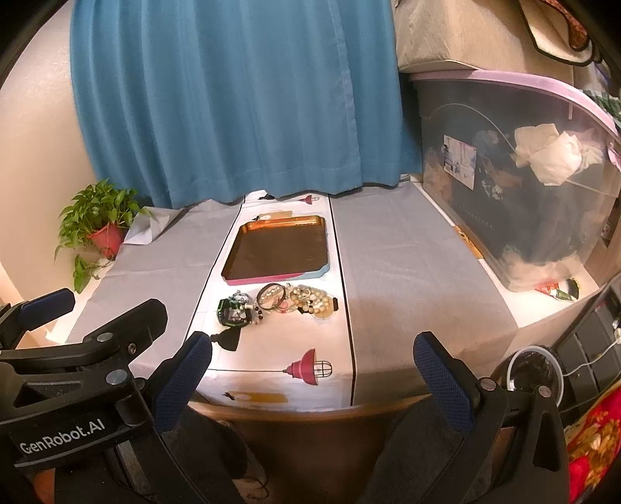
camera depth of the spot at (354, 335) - 39.0 cm
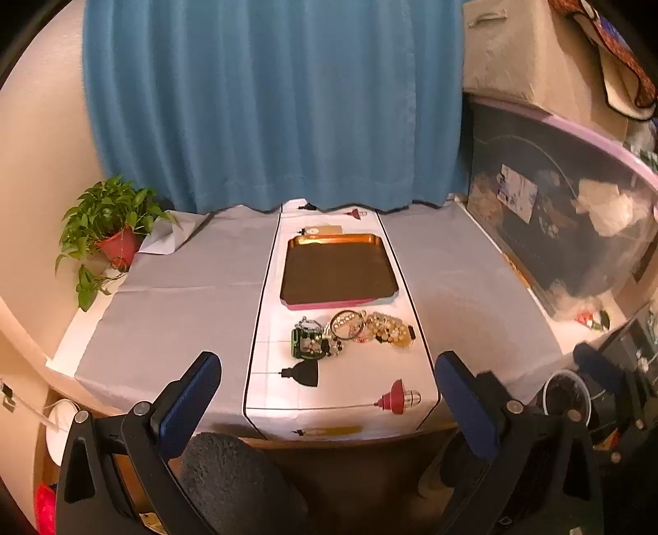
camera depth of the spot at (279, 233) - 74.1 cm
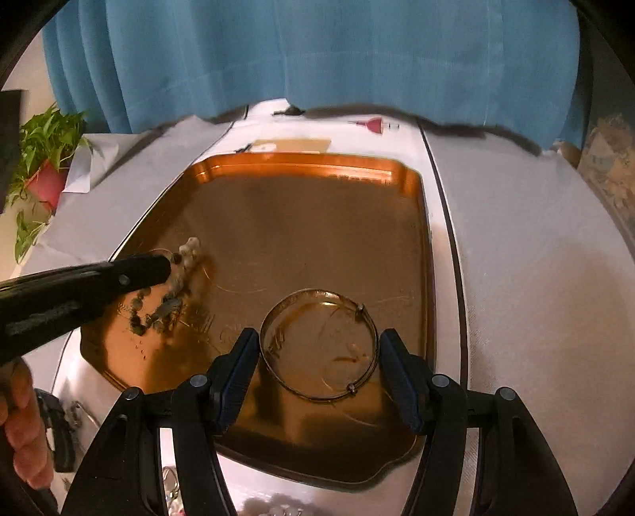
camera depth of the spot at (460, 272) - 14.6 cm
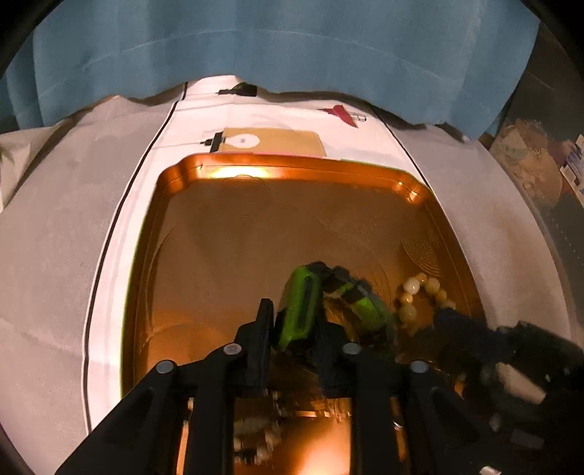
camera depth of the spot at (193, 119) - 23.5 cm
